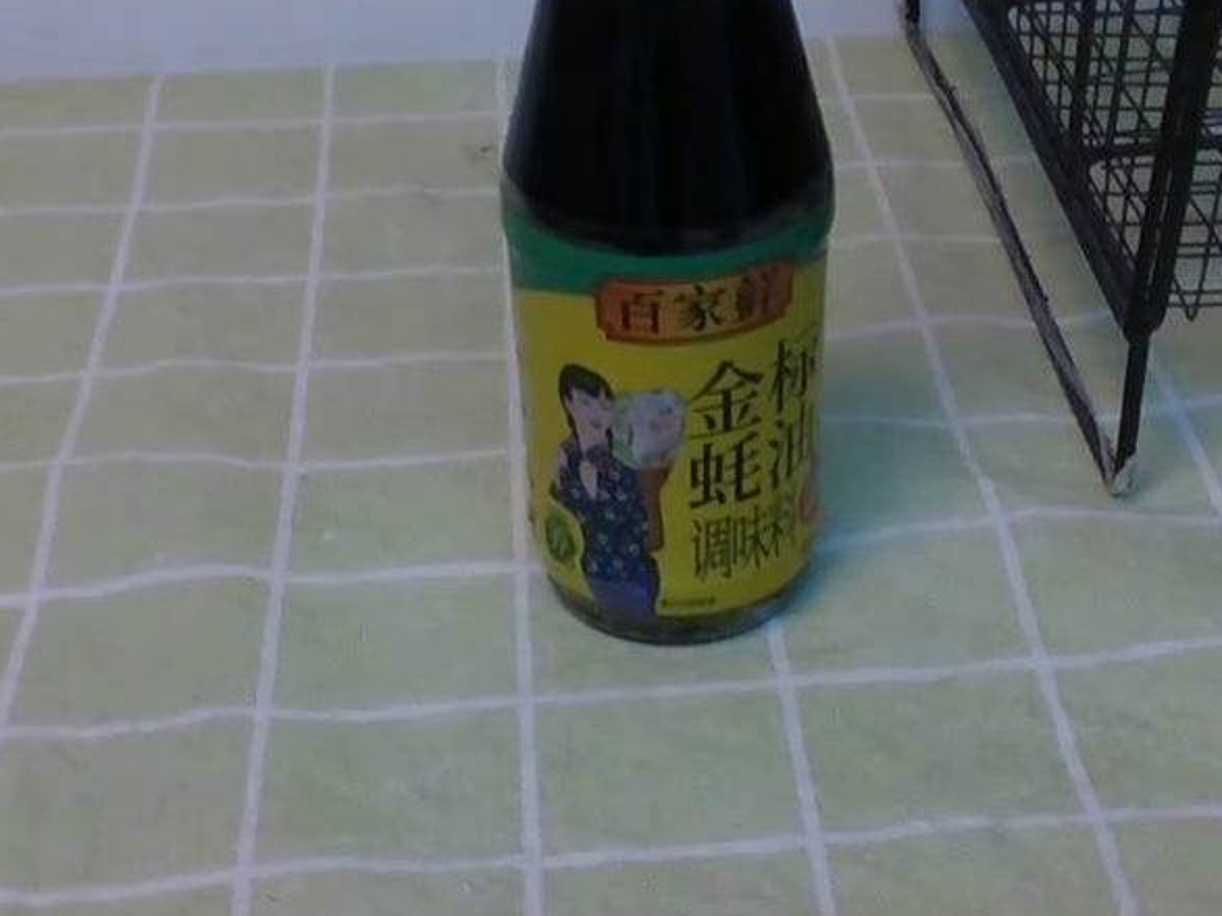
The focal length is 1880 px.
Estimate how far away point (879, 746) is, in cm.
34.7
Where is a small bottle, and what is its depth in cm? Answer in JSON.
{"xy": [663, 155], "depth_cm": 29.4}
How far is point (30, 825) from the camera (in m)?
0.333
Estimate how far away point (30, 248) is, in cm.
48.2
